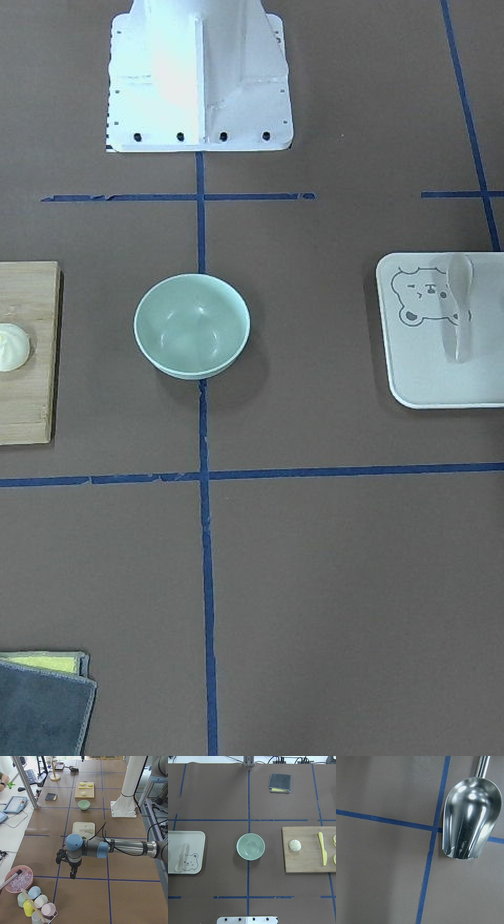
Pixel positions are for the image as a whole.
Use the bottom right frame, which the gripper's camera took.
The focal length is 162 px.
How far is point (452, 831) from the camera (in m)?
0.299
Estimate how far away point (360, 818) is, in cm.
31.8
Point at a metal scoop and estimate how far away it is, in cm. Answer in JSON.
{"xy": [472, 817], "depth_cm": 28.9}
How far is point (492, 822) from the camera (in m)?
0.286
